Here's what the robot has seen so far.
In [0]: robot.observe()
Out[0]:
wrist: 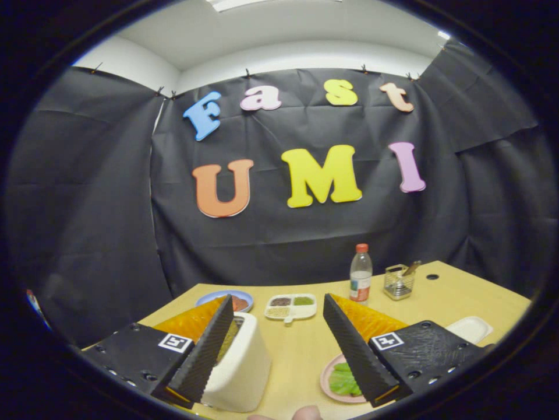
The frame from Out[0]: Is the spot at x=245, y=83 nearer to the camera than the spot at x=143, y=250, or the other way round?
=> the spot at x=143, y=250
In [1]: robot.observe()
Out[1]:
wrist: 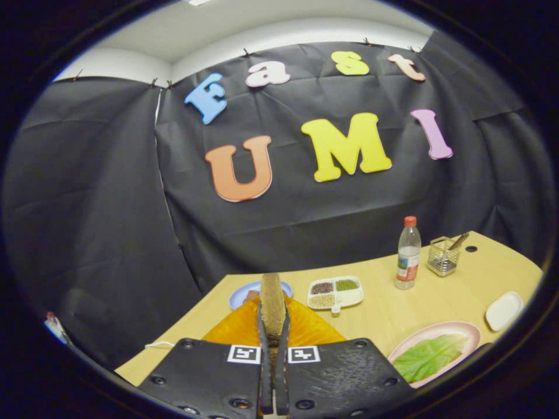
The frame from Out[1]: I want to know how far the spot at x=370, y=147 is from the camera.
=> 72.1 cm
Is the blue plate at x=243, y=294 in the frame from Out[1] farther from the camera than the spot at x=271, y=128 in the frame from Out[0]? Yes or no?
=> no
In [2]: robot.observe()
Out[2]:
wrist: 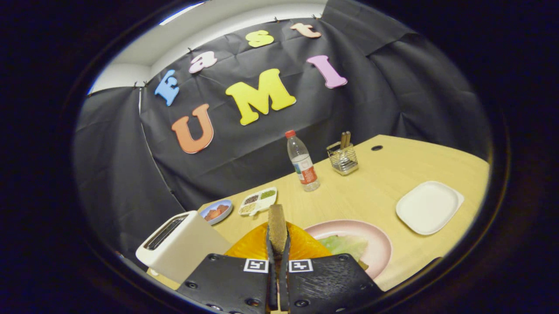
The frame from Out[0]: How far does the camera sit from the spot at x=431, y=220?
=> 77.4 cm
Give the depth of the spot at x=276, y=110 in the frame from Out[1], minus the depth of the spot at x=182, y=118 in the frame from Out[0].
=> -13.8 cm
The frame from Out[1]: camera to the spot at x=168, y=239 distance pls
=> 77.3 cm
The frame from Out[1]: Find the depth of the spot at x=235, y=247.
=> 83.4 cm
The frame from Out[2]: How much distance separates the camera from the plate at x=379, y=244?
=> 13.9 cm
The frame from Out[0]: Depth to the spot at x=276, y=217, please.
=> 86.6 cm
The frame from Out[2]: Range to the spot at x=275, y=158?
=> 81.5 cm
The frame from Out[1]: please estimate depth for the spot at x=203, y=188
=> 82.7 cm
